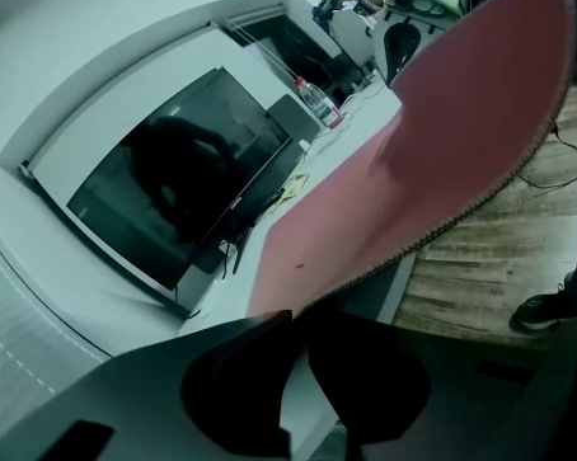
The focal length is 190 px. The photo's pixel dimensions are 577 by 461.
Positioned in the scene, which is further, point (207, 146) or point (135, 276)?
point (135, 276)

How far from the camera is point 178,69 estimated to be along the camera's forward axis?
0.721 metres

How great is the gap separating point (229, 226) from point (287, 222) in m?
0.299

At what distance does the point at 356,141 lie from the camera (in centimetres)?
42.9

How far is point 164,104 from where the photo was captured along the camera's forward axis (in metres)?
0.437

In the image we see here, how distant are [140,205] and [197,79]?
1.366ft

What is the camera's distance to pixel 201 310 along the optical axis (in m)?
0.514

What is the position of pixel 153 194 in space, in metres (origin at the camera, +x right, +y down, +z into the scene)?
(-0.362, -0.090, 0.452)

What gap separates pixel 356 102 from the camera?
28.78 inches

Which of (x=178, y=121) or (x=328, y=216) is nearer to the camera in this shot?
(x=328, y=216)

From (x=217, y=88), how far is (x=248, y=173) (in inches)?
11.81

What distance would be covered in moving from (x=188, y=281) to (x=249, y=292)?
0.524 metres

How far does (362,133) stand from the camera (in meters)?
0.427

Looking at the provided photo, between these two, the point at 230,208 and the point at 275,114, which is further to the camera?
the point at 275,114

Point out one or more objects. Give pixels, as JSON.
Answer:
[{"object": "mat", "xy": [456, 107]}]

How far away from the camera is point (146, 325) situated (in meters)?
0.522

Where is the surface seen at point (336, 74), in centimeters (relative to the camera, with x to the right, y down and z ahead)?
(26.8, -92.1, 89.8)

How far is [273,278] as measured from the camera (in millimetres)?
319
